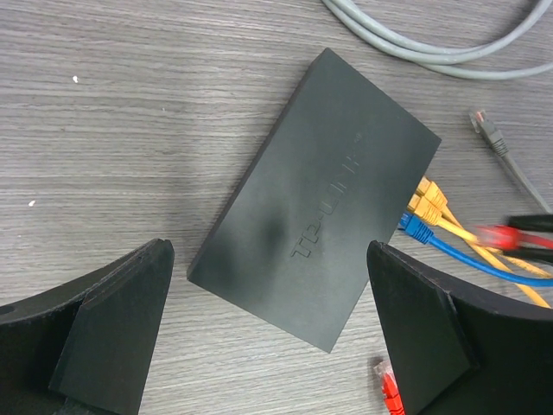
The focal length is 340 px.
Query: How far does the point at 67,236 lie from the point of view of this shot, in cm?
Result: The depth is 18.8 centimeters.
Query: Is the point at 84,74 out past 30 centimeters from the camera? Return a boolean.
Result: false
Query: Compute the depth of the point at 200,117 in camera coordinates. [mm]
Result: Roughly 206 millimeters.
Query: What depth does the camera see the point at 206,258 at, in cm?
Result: Roughly 18.5 centimeters.
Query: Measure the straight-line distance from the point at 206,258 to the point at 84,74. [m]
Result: Straight line: 0.123 meters.
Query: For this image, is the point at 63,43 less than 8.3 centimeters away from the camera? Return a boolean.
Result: false
